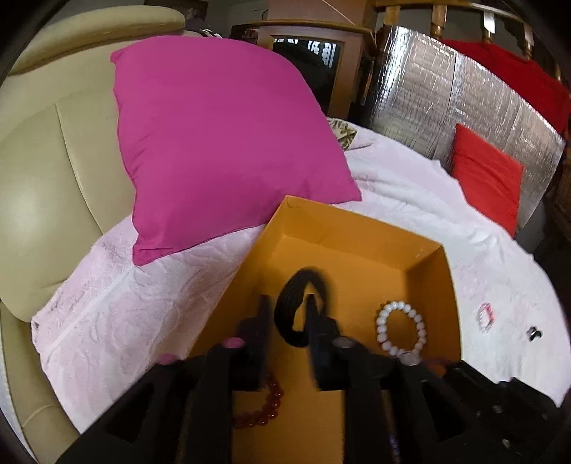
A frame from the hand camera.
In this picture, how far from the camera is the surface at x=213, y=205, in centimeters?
23.4 cm.
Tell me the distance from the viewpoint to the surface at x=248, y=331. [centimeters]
8.9 cm.
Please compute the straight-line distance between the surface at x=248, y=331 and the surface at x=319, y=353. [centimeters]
3.2 cm.
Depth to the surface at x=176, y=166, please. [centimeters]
20.1 cm.
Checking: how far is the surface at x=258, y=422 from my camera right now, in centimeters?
12.7 cm.
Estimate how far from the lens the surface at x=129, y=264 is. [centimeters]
21.8 cm.
